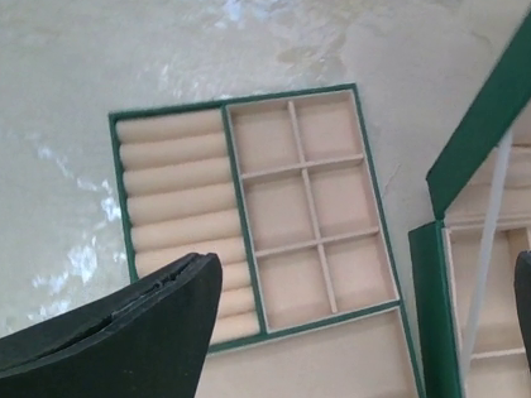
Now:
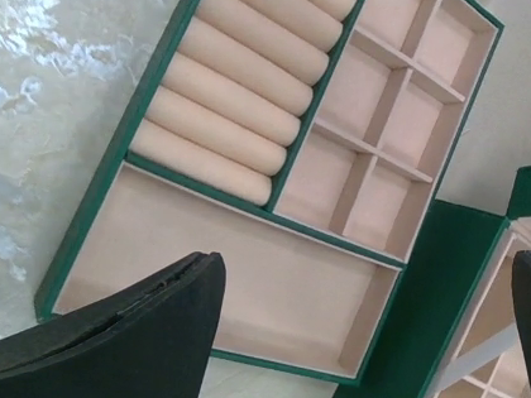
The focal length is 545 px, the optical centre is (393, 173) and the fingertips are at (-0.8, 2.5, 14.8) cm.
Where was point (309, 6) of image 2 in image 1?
[203, 190]
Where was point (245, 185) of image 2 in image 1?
[238, 327]
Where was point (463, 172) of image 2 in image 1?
[417, 195]
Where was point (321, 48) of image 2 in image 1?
[229, 207]
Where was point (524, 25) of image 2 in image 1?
[389, 58]
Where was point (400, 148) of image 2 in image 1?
[347, 220]
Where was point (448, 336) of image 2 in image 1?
[452, 334]
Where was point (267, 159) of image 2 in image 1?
[241, 301]
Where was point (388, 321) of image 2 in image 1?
[423, 345]
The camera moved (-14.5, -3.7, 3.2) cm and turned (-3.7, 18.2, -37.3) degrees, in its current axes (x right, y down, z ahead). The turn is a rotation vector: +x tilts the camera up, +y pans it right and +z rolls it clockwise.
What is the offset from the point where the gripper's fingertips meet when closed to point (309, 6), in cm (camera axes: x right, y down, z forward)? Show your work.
Same point in image 1: (203, 190)
Lens distortion: small
Corrected for the turn = (203, 190) rotated by (3.7, -18.2, 37.3) degrees = (36, -46)
Disparity in x = 36 − 309 = -273 px
Pixels from centre = 36 − 393 = -357 px
Depth = (focal length × move right − pixels from centre × move ahead) ÷ disparity = (545 × (-14.5) − (-357) × 3.2) ÷ (-273) = (-7902.5 − (-1142.4)) ÷ (-273) = -6760.1 ÷ (-273) = 24.8 cm
Right of the camera = (x − centre x) × depth ÷ focal length = (309 − 393) × 24.8 ÷ 545 = -3.8 cm
Down from the camera = (y − centre y) × depth ÷ focal length = (6 − 173) × 24.8 ÷ 545 = -7.6 cm
Offset = (right, down, depth) − fingertips = (-3.8, -7.6, 24.8) − (-0.8, 2.5, 14.8) = (-3.0, -10.1, 10.0) cm
Between the fingers? no
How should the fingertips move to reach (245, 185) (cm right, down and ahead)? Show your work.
Same point in image 1: (238, 327)
Lens distortion: small
Corrected for the turn = (238, 327) rotated by (3.7, -18.2, 37.3) degrees = (-26, 109)
Disparity in x = -26 − 245 = -271 px
Pixels from centre = -26 − 393 = -419 px
Depth = (focal length × move right − pixels from centre × move ahead) ÷ disparity = (545 × (-14.5) − (-419) × 3.2) ÷ (-271) = (-7902.5 − (-1340.8)) ÷ (-271) = -6561.7 ÷ (-271) = 24.2 cm
Right of the camera = (x − centre x) × depth ÷ focal length = (245 − 393) × 24.2 ÷ 545 = -6.6 cm
Down from the camera = (y − centre y) × depth ÷ focal length = (185 − 173) × 24.2 ÷ 545 = 0.5 cm
Offset = (right, down, depth) − fingertips = (-6.6, 0.5, 24.2) − (-0.8, 2.5, 14.8) = (-5.8, -2.0, 9.4) cm
Between the fingers? no
